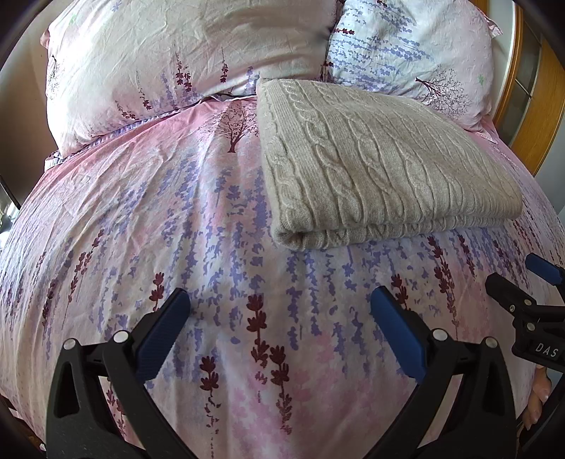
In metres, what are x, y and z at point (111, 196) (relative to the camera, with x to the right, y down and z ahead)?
(-0.167, -0.034, 0.164)

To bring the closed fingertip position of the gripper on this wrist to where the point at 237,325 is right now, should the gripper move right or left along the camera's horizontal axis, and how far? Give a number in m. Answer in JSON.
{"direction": "left", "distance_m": 0.022}

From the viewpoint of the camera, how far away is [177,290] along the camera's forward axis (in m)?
0.10

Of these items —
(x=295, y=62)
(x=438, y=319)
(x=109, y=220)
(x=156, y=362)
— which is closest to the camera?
(x=156, y=362)

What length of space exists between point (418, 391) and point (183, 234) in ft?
0.49

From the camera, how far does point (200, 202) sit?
0.503ft

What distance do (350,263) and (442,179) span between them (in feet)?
0.27

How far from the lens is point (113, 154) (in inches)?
8.34

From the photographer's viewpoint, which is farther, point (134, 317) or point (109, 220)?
point (109, 220)

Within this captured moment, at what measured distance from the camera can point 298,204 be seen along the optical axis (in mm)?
108

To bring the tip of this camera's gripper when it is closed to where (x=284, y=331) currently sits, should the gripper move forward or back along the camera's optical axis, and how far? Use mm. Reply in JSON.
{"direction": "back", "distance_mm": 33}

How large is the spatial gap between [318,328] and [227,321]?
0.05 meters

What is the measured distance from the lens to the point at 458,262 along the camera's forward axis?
0.399 feet

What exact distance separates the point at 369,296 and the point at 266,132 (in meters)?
0.13

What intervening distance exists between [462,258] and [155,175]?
0.907 feet

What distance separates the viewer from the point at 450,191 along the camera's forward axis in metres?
0.11

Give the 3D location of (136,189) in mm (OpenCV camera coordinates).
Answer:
(-134, -38, 167)

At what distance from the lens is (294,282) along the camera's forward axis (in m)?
0.12

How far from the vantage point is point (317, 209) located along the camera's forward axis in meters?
0.11

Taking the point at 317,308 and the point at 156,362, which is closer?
the point at 156,362

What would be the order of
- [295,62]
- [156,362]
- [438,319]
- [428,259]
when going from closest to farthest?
[156,362] → [438,319] → [428,259] → [295,62]

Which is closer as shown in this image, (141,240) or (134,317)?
(134,317)

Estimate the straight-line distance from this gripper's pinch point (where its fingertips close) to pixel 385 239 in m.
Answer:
0.08

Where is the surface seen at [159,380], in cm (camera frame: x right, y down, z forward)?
(-6.4, 7.9, 8.0)

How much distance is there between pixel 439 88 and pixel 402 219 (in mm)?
333

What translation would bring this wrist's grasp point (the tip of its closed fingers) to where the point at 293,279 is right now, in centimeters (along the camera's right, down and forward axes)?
(0.7, -0.8, -1.4)

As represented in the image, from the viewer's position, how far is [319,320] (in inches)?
4.04
